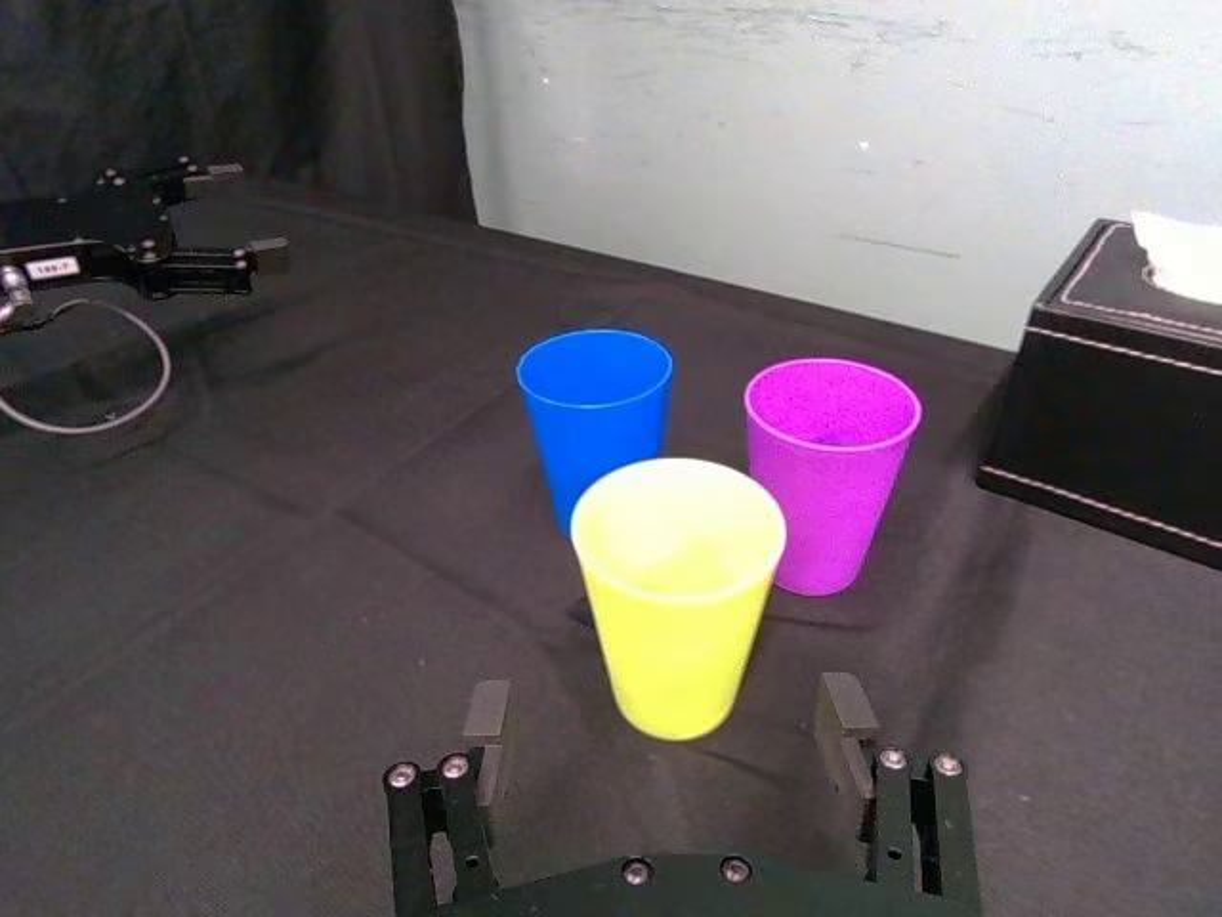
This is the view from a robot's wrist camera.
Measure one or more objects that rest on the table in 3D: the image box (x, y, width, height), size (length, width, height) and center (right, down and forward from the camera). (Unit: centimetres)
- yellow cup: [571, 458, 216, 281], [6.3, 6.2, 8.2], [2.1, 5.2, 25.0] cm

